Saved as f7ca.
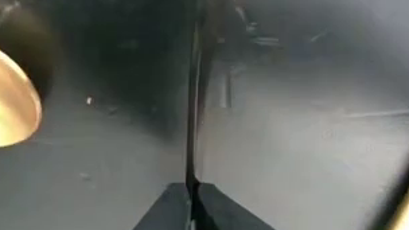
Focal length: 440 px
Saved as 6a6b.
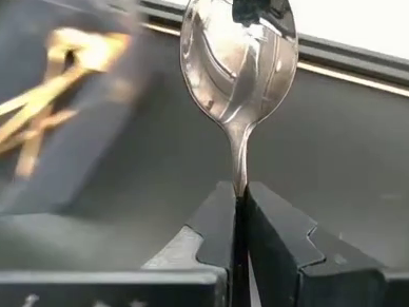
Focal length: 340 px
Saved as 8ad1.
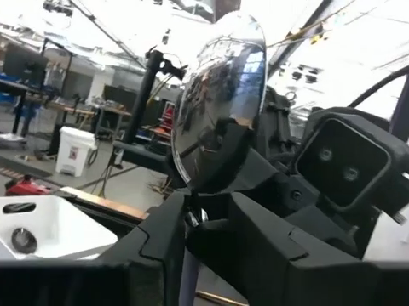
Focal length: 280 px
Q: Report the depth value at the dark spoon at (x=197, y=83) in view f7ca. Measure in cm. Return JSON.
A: {"estimate_cm": 12.0}
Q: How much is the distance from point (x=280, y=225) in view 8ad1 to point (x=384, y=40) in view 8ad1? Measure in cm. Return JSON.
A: {"estimate_cm": 437.8}
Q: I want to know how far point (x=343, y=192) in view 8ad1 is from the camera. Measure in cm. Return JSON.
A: {"estimate_cm": 17.3}
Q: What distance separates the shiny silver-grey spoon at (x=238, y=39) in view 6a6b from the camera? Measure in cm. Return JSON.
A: {"estimate_cm": 10.6}
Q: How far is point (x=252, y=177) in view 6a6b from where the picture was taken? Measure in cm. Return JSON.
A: {"estimate_cm": 30.1}
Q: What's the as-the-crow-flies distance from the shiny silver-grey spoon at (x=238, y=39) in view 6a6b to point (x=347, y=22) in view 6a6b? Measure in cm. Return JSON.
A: {"estimate_cm": 26.4}
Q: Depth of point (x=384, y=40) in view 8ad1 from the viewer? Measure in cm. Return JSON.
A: {"estimate_cm": 358.6}
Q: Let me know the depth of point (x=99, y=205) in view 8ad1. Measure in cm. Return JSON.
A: {"estimate_cm": 71.2}
